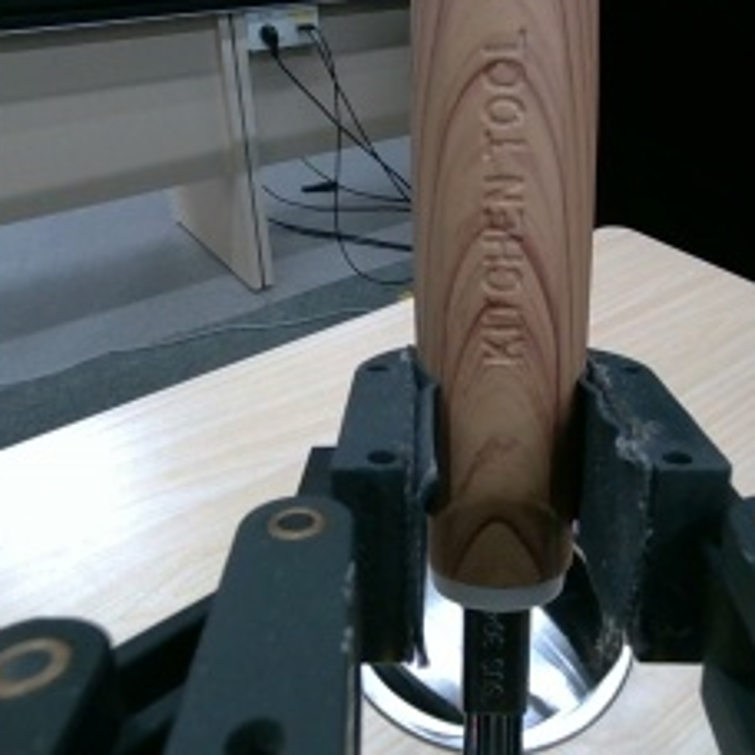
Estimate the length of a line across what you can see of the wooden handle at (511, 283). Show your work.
Physical size ≈ 2.3 cm
Opposite edges: (418, 283), (587, 283)
Apparent size = 587 - 418 = 169 px
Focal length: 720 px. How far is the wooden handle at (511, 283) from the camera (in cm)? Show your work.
Distance from the camera = focal length · physical size / apparent size = 720 · 2.3 / 169 = 9.8 cm
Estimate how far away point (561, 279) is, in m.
0.096
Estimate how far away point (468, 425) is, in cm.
9.8
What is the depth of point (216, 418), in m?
0.471
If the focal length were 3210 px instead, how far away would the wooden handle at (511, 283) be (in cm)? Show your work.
Distance from the camera = focal length · physical size / apparent size = 3210 · 2.3 / 169 = 43.7 cm
